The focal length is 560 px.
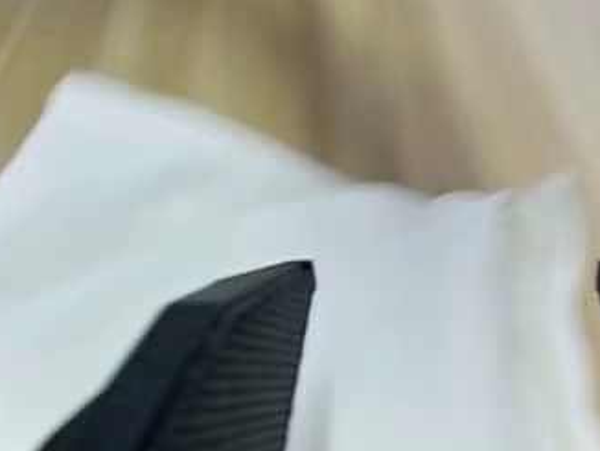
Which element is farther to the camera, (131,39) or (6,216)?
(131,39)

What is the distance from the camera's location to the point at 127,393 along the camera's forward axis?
66mm

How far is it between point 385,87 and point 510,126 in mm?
77

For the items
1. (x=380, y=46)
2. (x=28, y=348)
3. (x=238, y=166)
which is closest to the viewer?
(x=28, y=348)

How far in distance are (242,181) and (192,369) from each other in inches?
5.13

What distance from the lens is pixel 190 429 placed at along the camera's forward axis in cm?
6.5

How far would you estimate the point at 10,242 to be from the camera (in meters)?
0.15

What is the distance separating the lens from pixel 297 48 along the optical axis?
0.25 metres

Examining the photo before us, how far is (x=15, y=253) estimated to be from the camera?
15.2 cm

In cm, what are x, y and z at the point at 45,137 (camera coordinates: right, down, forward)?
(-7.1, -2.5, 17.6)

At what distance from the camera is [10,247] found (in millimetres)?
152

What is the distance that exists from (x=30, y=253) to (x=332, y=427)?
87 millimetres

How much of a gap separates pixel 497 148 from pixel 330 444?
0.18 m

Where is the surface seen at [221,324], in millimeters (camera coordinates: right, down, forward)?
(-10, 13, 73)

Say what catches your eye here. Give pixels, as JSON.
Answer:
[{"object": "cloth", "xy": [413, 367]}]

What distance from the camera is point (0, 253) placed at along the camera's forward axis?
0.493 feet

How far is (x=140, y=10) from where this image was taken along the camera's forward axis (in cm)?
22.9

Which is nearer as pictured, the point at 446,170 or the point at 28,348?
the point at 28,348
